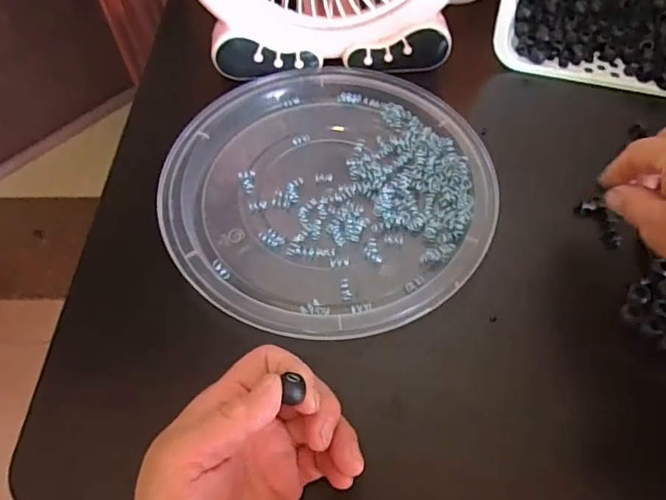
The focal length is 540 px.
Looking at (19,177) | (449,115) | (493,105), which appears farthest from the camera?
(19,177)

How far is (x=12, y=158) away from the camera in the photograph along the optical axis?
4.800ft

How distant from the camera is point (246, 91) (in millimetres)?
443

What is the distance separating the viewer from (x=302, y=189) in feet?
1.300

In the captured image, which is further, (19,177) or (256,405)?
(19,177)

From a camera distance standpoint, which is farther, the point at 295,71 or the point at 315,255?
the point at 295,71

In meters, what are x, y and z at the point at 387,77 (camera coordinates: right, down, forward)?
(0.046, -0.145, 0.447)

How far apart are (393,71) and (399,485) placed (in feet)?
1.050

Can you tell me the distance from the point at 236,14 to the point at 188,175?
0.451 ft

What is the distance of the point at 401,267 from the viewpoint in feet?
1.202

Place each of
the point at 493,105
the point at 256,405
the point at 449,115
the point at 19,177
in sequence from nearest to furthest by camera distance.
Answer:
1. the point at 256,405
2. the point at 449,115
3. the point at 493,105
4. the point at 19,177

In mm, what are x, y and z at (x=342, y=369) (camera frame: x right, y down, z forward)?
(7, 86, 383)

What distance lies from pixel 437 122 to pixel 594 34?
0.184m

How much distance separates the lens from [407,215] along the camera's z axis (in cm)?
38.1

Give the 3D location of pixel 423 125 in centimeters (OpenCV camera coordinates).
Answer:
(7.2, -9.9, 42.4)

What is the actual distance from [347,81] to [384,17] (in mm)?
58

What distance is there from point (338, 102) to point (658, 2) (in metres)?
0.302

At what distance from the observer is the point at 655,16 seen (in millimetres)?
474

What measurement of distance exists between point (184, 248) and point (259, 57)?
18.1 cm

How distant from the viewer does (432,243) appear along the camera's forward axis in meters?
0.370

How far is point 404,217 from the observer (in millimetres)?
380

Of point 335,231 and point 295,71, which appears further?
point 295,71

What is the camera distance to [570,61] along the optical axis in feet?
1.522
